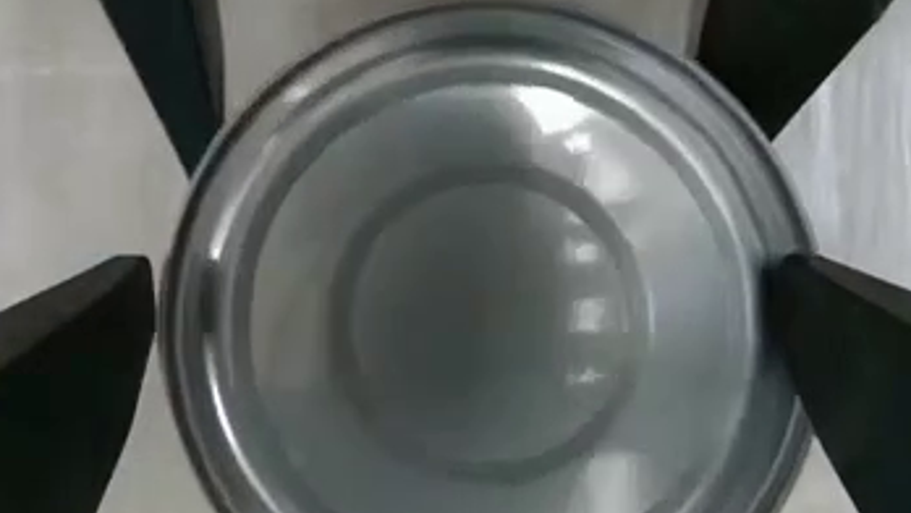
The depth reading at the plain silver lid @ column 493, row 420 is 10 centimetres.
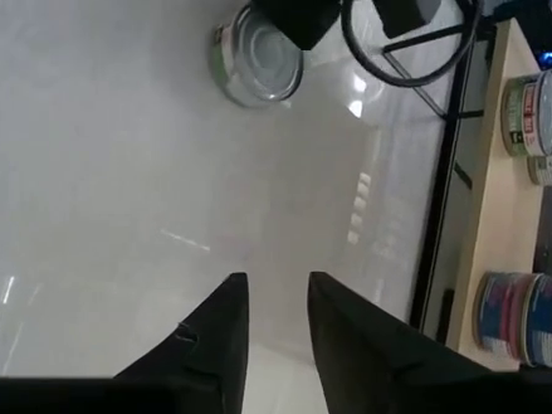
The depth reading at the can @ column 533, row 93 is 39 centimetres.
